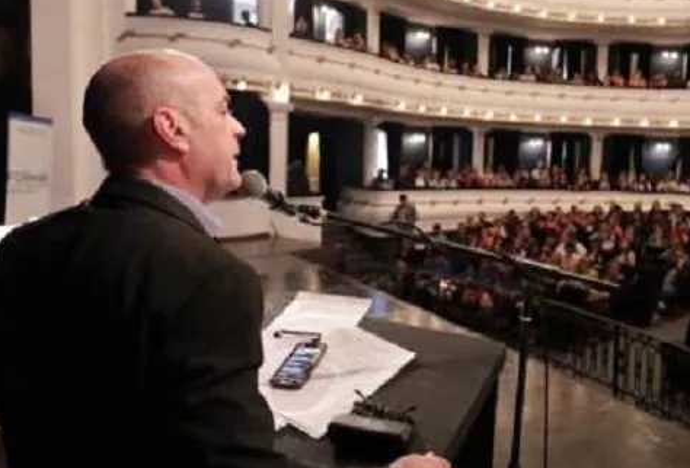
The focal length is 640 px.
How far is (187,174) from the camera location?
3.55 feet

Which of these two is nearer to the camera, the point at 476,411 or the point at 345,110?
the point at 476,411

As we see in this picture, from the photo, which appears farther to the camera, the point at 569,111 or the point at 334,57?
the point at 569,111

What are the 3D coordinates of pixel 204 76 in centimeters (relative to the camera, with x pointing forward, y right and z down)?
(110, -23, -27)

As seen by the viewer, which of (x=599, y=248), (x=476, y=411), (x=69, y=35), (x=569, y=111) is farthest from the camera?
(x=569, y=111)

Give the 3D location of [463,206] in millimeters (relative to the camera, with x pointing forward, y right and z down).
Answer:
(16166, 3065, -713)

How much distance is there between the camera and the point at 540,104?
58.4 ft

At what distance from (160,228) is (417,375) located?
2.38 ft

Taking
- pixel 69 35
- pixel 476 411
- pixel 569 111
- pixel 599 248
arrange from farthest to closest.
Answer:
1. pixel 569 111
2. pixel 599 248
3. pixel 69 35
4. pixel 476 411

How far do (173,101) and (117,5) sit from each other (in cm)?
960

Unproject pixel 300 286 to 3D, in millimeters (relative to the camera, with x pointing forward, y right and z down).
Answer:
(6371, -409, 504)

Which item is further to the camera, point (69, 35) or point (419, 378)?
point (69, 35)

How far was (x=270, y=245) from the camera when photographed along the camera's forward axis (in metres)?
9.85

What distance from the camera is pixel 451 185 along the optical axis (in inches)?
637

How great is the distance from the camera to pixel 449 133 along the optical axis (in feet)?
60.3

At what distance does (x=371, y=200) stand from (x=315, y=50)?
3.83 metres

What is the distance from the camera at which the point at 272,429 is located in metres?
0.91

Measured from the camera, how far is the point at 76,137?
8.56 metres

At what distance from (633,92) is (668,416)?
15228mm

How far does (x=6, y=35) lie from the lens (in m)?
7.25

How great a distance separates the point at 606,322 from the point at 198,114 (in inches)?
182

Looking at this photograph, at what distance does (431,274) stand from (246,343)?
27.1 ft

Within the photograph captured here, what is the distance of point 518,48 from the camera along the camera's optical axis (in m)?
19.3
